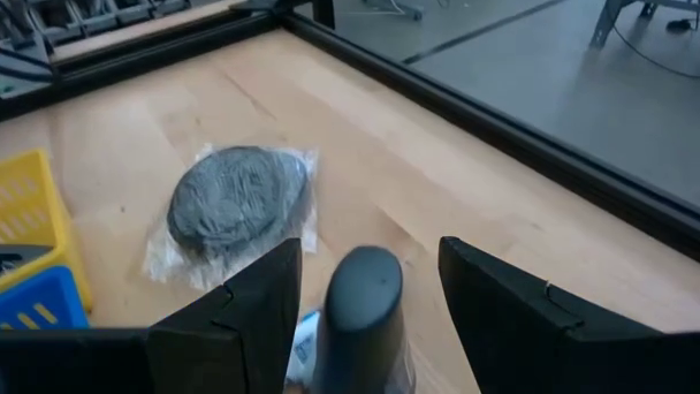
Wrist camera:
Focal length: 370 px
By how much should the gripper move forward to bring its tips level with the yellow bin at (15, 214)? ~12.7 cm
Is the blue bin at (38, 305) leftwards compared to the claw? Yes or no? yes
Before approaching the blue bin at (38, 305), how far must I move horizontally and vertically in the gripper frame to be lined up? 14.4 cm left; 5.3 cm down
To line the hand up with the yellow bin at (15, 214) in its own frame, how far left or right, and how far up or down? 22.3 cm left; 4.7 cm down
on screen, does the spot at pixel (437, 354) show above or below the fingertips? below
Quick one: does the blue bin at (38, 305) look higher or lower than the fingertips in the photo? lower
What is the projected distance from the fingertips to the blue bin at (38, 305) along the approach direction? ~4.2 cm
